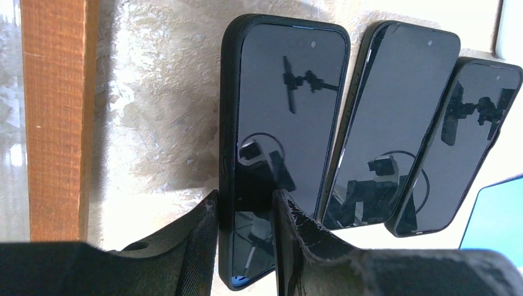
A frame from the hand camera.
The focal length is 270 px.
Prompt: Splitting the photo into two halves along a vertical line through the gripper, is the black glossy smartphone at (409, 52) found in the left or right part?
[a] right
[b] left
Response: [a] right

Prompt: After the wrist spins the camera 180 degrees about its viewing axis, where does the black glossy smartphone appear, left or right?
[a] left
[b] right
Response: [a] left

